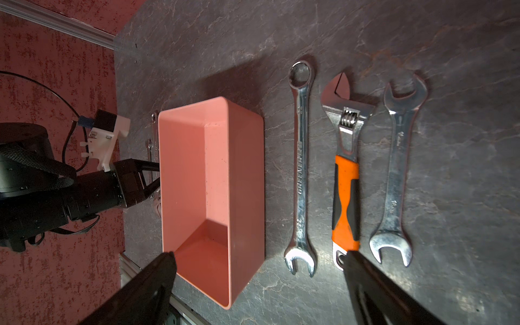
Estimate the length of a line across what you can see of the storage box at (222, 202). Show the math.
Real size ~ 17.0 cm
Opposite edges: (161, 205), (264, 201)
Size in pixels = sqrt((264 - 161)**2 + (205 - 201)**2) = 103 px
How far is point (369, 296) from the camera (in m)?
0.076
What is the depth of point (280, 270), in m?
0.271
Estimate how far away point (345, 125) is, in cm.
20.2
